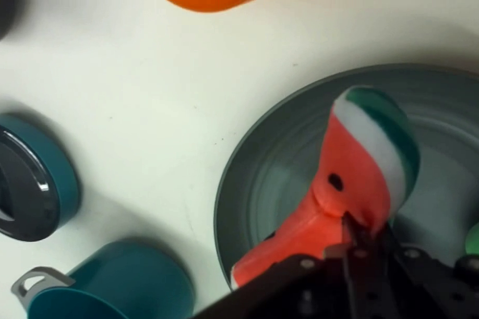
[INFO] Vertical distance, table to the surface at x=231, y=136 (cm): 0.0
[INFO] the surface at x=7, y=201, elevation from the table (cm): 3.2
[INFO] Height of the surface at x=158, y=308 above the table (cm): 5.2
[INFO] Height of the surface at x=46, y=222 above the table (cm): 3.0
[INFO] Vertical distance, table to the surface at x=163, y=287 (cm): 3.4
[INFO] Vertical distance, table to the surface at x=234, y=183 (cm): 2.7
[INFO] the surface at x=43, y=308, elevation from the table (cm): 7.1
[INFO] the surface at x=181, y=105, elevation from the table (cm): 0.0
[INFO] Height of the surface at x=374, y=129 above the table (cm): 12.1
